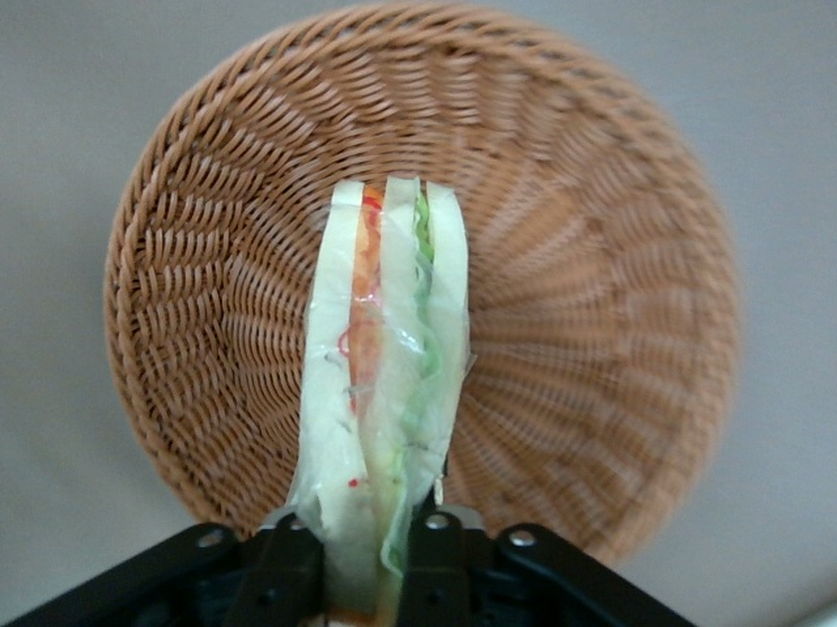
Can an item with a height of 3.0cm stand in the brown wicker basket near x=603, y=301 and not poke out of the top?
Yep

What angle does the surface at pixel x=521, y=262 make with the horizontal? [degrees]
2

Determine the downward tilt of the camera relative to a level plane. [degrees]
75

